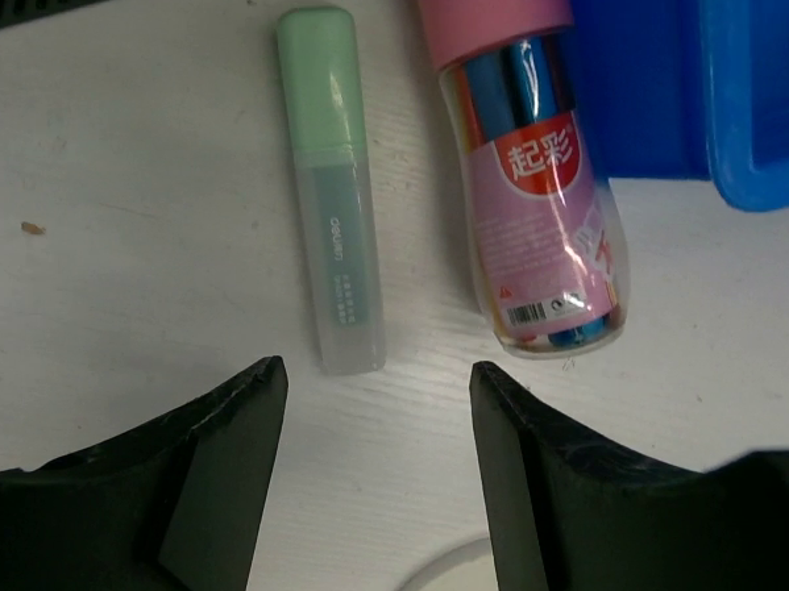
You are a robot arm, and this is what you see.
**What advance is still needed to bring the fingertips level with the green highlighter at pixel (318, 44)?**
7.8 cm

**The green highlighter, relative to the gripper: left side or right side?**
Left

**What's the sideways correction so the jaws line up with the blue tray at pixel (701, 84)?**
6.8 cm to the right

